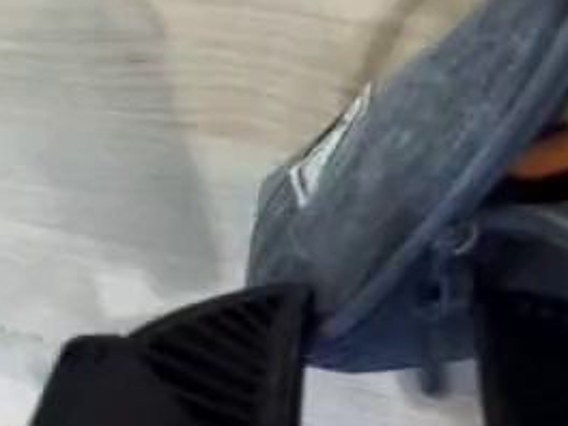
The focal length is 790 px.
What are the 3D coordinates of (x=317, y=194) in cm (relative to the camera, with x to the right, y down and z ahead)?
(0.9, -0.5, 21.3)

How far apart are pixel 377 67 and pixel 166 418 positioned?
0.153 meters

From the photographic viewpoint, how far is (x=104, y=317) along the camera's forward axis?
312 mm

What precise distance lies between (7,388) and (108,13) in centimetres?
15.9

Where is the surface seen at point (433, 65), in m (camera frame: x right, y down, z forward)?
(0.038, -0.037, 0.197)

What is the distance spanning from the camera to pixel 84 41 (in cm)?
28.7

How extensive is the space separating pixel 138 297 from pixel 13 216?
0.189ft

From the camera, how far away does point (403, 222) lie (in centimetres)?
19.0

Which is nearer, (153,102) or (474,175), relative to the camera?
(474,175)

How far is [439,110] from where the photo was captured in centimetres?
19.1

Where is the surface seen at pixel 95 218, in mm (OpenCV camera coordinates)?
(-69, 2, 303)

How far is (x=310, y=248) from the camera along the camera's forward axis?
0.207 meters

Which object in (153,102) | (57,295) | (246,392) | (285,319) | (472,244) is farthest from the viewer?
(57,295)

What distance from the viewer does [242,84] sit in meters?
0.271

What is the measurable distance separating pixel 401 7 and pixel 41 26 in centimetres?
12.9

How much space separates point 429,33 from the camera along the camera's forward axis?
0.246 meters

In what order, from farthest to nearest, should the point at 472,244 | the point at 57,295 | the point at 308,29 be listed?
the point at 57,295, the point at 308,29, the point at 472,244

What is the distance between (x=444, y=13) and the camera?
0.243 metres

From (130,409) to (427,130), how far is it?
0.098 metres

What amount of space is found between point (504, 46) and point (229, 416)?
0.108 meters

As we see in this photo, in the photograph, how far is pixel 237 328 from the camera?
165mm

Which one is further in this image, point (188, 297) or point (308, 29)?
point (188, 297)
